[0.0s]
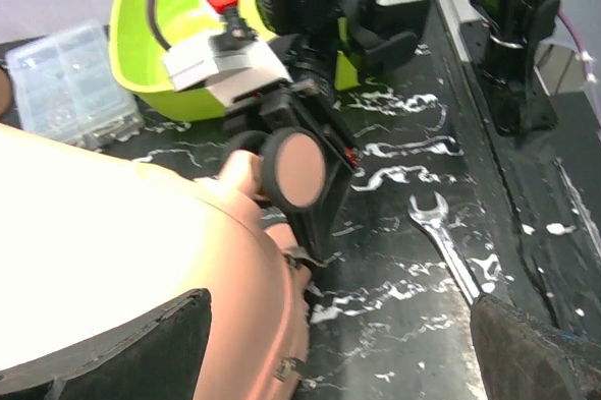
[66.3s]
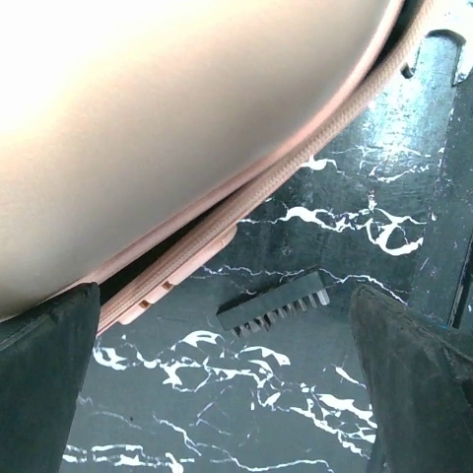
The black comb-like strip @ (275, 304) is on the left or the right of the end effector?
right
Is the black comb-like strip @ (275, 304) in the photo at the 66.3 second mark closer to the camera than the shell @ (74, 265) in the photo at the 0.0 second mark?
no
